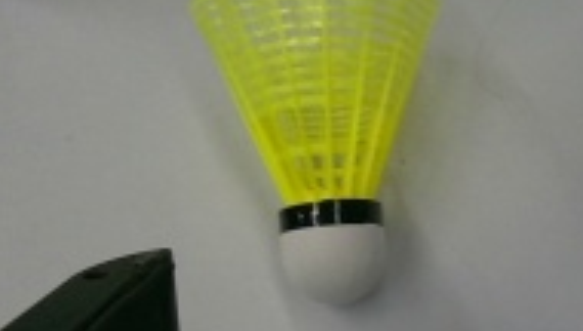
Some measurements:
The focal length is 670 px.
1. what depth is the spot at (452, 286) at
0.169 m
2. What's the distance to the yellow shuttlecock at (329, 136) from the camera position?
0.161 m
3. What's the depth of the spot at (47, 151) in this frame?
0.223 m
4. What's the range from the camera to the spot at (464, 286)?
0.168 m
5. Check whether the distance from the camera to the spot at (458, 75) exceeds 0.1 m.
yes
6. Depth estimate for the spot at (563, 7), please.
0.202 m
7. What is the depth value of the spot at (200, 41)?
0.229 m
